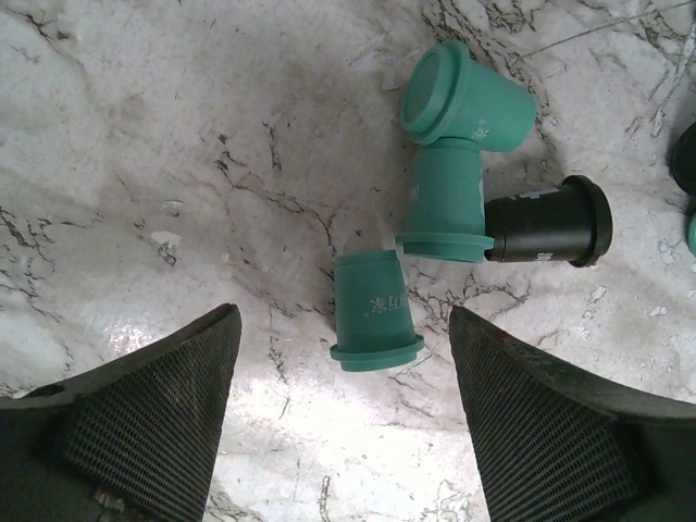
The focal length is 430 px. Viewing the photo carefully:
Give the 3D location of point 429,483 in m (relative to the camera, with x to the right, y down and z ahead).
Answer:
(0.038, 0.104, 0.199)

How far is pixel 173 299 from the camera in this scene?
171 mm

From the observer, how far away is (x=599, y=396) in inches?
2.86

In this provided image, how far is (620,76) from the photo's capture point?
0.590 ft

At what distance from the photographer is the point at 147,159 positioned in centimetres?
16.1

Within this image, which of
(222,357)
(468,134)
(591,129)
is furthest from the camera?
(591,129)

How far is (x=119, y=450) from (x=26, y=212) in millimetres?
129

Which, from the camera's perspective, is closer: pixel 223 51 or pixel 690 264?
pixel 223 51

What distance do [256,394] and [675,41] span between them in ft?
0.768

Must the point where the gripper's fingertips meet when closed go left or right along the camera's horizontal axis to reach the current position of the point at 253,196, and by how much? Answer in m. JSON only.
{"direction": "left", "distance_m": 0.031}

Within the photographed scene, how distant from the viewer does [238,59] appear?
160mm

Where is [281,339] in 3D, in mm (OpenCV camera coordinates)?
(-28, 33, 179)

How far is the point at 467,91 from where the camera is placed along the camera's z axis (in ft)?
0.468

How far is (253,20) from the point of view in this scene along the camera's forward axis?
0.158 meters

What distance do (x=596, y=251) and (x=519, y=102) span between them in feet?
0.201

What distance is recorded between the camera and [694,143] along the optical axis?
17.5cm

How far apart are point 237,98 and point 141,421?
12.3 centimetres

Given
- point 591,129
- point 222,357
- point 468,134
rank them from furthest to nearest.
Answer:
point 591,129 > point 468,134 > point 222,357

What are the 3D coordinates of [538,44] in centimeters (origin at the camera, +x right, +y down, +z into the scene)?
(7.9, -9.0, 17.3)

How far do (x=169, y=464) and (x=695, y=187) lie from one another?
21.6cm

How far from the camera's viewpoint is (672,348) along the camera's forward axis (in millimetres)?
205

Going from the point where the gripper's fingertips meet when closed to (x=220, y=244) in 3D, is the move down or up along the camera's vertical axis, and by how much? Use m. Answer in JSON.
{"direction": "up", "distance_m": 0.025}

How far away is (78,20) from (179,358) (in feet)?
0.440

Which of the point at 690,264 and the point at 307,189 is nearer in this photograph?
the point at 307,189

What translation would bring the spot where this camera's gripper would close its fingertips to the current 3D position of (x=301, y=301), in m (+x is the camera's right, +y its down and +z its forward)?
(-0.013, -0.002, 0.028)

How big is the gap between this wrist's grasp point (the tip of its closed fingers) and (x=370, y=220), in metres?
0.047
